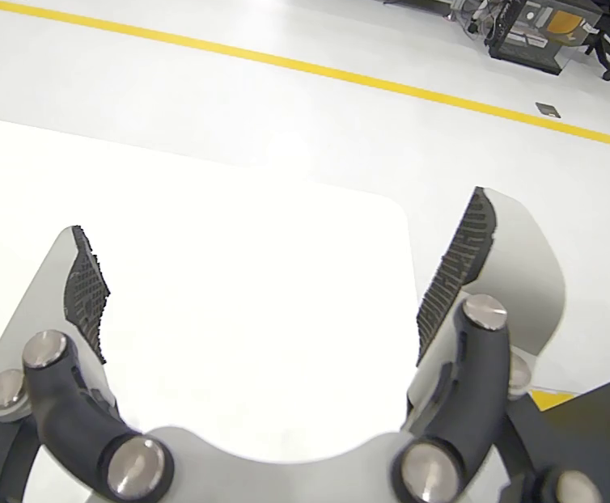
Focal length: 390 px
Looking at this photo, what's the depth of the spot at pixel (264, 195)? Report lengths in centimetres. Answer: The spot at pixel (264, 195) is at a depth of 42.5 centimetres.
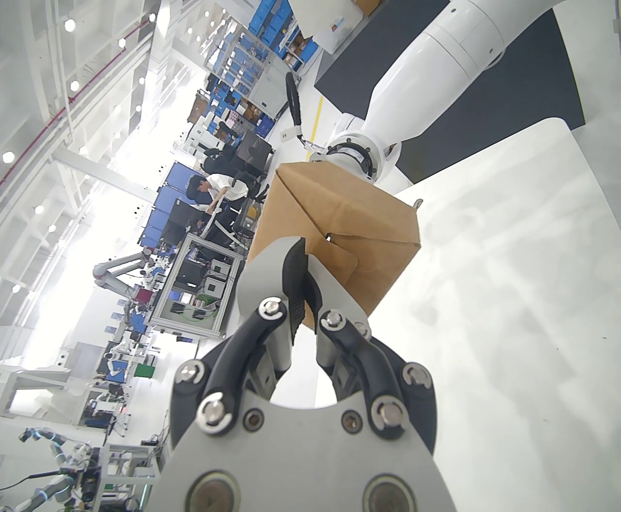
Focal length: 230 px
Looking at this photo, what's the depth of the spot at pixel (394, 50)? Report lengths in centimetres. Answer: The spot at pixel (394, 50) is at a depth of 77.1 centimetres.
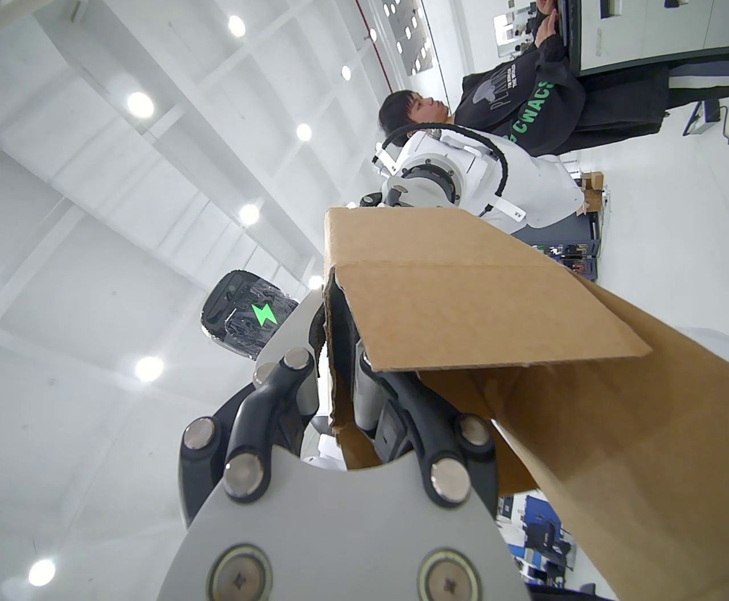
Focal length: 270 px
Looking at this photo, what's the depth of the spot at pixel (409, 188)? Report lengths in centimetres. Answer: The spot at pixel (409, 188) is at a depth of 23.6 centimetres.
